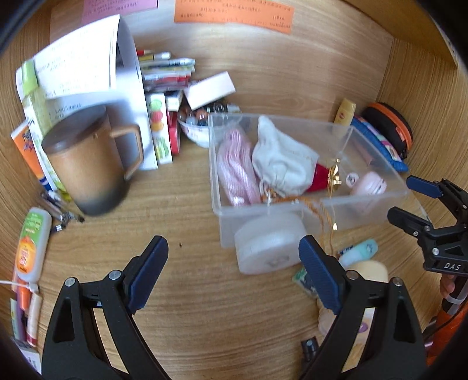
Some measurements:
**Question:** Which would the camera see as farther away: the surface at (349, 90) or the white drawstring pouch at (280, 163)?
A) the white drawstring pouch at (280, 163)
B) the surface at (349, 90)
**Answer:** B) the surface at (349, 90)

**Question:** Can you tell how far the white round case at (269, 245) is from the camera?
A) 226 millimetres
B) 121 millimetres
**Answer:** B) 121 millimetres

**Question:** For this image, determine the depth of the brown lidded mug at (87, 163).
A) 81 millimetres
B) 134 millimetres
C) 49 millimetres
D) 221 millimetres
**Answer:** B) 134 millimetres

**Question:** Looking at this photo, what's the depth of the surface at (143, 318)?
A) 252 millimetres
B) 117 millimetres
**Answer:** B) 117 millimetres

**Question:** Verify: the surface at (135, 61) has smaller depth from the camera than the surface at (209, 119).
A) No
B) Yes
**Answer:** B) Yes

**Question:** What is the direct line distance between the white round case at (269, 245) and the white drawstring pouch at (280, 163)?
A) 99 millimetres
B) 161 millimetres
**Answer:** A) 99 millimetres

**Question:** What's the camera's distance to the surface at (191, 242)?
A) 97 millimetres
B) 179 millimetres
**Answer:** B) 179 millimetres

